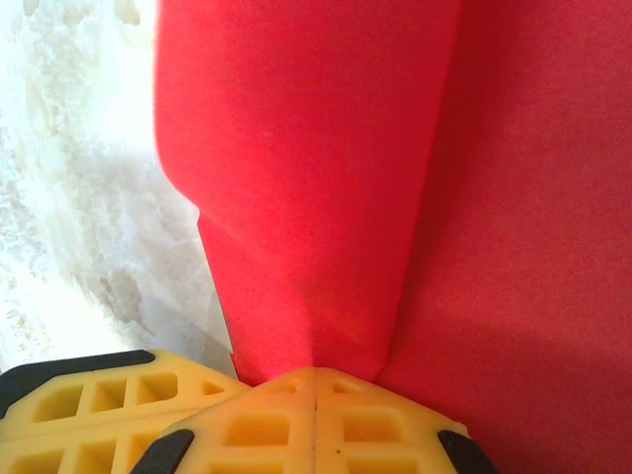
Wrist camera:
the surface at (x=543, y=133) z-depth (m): 0.051
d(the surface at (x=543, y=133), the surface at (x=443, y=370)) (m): 0.044
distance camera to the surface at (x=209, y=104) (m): 0.085
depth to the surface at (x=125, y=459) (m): 0.081
